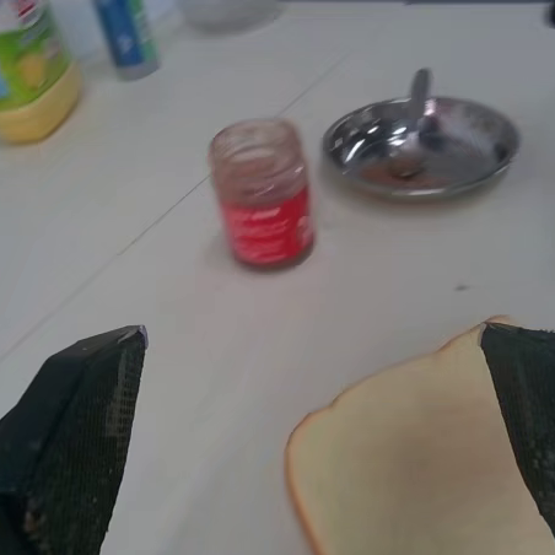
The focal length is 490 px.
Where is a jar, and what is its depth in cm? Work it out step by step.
Pixel: (256, 156)
Edges: (251, 121), (274, 268)
Size in pixels = √((274 - 251)² + (268 - 121)²) = 149 px
True size ≈ 8.8 cm
Distance = focal length × true size / size in pixels = 490 × 8.8 / 149 = 28.9 cm
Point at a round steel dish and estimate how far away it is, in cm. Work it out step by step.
Pixel: (468, 141)
Edges: (324, 152), (518, 146)
Size in pixels = √((518 - 324)² + (152 - 146)²) = 194 px
True size ≈ 13.9 cm
Distance = focal length × true size / size in pixels = 490 × 13.9 / 194 = 35.1 cm
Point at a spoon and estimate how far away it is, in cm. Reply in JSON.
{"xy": [405, 159], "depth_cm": 38.3}
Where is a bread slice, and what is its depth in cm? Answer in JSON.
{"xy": [387, 438], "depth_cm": 21.7}
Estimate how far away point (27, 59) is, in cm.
47.1
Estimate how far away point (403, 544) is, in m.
0.185
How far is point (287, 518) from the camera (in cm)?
20.5
